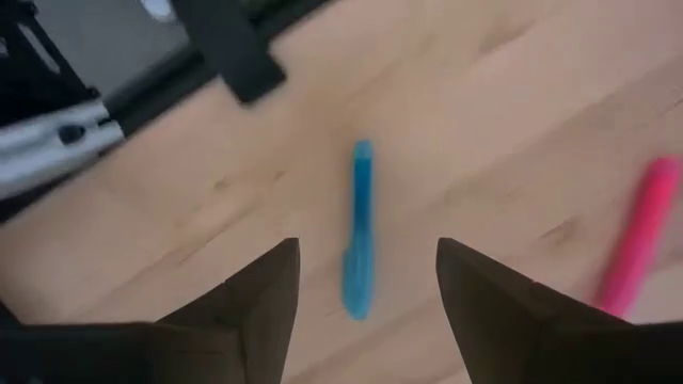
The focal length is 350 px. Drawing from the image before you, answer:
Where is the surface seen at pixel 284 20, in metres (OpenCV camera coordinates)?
(-0.028, -0.088, 0.175)

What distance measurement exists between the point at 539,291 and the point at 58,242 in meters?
0.24

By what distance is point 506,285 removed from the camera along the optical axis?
0.07 meters

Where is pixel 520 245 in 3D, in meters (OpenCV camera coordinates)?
(0.094, 0.027, 0.180)

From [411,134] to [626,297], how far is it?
0.14 metres

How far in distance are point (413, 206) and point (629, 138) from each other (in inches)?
4.42

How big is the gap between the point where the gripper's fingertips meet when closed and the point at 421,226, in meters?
0.08

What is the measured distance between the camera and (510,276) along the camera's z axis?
79mm

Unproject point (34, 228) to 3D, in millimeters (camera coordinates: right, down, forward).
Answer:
(-178, 20, 200)

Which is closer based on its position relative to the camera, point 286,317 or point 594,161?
point 286,317

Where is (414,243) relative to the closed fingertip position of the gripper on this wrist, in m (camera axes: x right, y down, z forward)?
(0.028, 0.007, 0.071)

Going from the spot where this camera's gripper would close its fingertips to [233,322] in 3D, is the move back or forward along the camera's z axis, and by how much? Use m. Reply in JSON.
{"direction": "back", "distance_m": 0.052}

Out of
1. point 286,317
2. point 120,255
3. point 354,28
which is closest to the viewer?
point 286,317

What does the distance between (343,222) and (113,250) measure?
137 mm

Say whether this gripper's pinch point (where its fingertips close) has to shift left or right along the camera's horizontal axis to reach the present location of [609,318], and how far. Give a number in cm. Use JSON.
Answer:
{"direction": "right", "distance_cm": 3.8}

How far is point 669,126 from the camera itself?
6.69 inches

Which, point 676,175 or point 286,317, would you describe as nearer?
point 286,317

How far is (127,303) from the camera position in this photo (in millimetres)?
200

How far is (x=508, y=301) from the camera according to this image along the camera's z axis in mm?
71

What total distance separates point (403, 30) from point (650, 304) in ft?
0.64

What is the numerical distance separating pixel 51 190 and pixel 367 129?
182 millimetres

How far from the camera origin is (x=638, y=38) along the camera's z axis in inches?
6.42

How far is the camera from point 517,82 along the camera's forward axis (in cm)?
16.6

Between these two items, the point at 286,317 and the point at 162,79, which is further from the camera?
the point at 162,79

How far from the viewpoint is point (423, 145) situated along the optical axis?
0.17m

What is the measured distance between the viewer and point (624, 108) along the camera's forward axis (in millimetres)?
168

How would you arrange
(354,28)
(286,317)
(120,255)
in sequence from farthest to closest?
(120,255) → (354,28) → (286,317)
